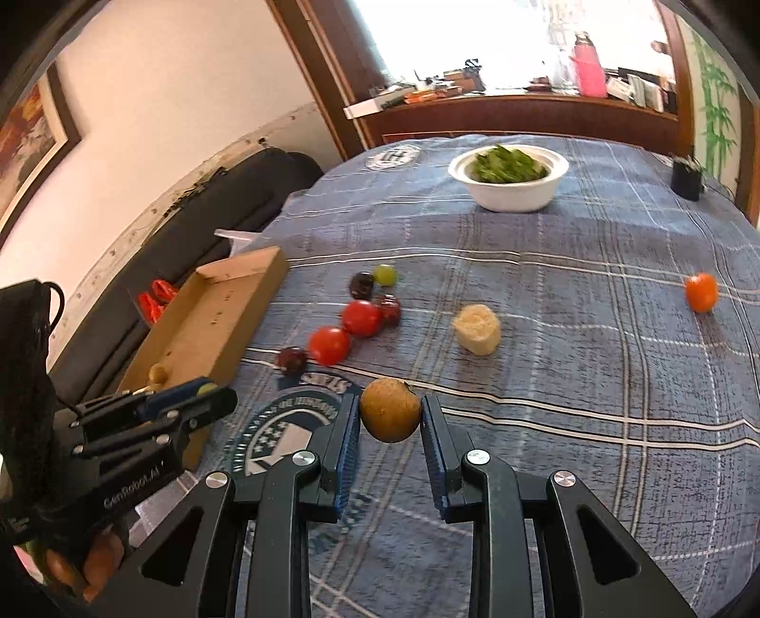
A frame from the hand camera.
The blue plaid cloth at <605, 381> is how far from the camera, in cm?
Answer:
Relative to the camera, the blue plaid cloth at <605, 381> sits at a depth of 15.7 centimetres.
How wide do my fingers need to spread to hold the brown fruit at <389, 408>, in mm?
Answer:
In reality, the brown fruit at <389, 408> is 24 millimetres wide.
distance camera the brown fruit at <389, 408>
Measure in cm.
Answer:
The brown fruit at <389, 408> has a depth from the camera of 11.2 centimetres.
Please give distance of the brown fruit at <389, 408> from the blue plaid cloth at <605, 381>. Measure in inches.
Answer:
The Euclidean distance from the brown fruit at <389, 408> to the blue plaid cloth at <605, 381> measures 6.1 inches.
